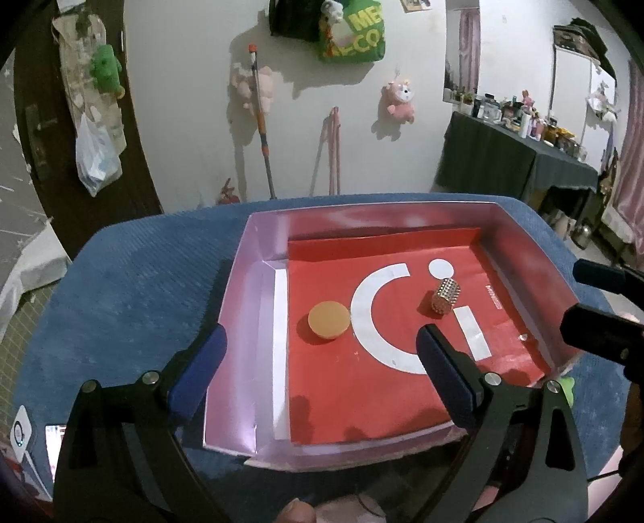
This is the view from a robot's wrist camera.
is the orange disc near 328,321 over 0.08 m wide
No.
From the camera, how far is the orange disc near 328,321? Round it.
22 cm.
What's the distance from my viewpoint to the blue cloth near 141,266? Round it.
30 cm.
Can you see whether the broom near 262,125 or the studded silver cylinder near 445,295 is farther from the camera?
The broom.
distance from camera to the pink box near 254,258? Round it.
26 cm.
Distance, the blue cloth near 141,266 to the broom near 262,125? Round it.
94 cm.
